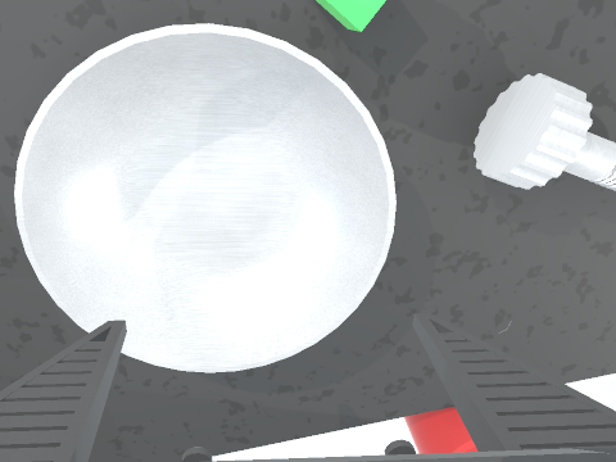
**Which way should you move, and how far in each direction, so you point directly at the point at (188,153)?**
Left by 33 mm; up by 20 mm

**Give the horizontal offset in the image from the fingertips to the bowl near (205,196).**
Left by 25 mm

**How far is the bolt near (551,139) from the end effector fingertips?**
Approx. 142 mm

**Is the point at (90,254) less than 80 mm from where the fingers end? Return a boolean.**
False

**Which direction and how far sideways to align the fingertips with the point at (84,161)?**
Left by 79 mm

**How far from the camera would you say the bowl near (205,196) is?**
Approx. 239 mm

